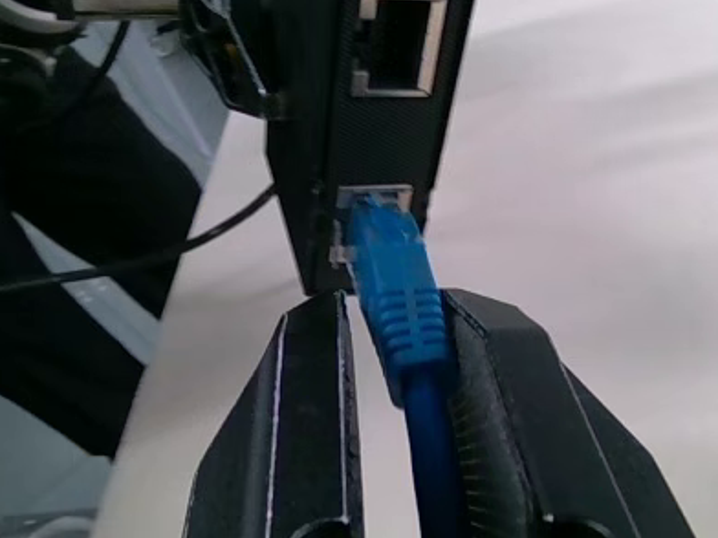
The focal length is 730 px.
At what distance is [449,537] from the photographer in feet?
0.229

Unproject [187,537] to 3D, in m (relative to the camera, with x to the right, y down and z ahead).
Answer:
(-0.015, 0.024, 0.062)

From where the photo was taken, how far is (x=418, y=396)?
3.19 inches

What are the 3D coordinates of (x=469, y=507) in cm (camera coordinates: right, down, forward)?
(1.1, 2.4, 7.1)

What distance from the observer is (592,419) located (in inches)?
2.73

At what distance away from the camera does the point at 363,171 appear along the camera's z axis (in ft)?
0.373

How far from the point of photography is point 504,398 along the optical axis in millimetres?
69

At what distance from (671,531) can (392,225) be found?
53 millimetres

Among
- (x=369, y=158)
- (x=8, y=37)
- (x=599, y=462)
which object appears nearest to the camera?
(x=599, y=462)

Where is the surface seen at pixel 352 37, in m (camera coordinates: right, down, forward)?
(-0.001, -0.032, 0.101)

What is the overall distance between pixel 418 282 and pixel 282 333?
0.020 metres

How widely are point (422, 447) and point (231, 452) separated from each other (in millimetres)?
21

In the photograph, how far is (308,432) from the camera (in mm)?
66

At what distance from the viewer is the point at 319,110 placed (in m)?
0.110

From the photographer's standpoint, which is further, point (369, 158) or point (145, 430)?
point (145, 430)

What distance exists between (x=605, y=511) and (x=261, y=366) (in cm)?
3.7

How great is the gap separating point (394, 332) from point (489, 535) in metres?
0.027

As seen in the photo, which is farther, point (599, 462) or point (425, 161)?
point (425, 161)

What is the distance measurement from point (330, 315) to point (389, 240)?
0.018 metres

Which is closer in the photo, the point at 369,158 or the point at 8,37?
the point at 369,158

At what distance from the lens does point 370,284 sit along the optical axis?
0.304 ft

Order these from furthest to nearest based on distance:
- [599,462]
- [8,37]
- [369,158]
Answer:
[8,37]
[369,158]
[599,462]

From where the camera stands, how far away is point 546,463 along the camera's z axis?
0.063m
